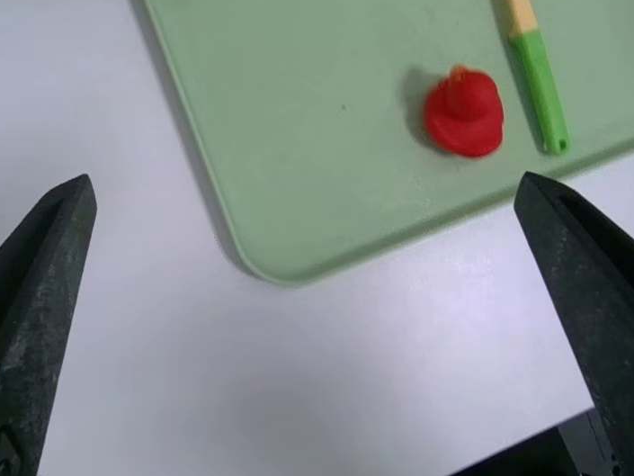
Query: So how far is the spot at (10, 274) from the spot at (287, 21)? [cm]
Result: I'd say 27.7 cm.
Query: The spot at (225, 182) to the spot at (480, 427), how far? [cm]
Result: Close to 21.4 cm.
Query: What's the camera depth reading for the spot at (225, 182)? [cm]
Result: That's 32.4 cm.
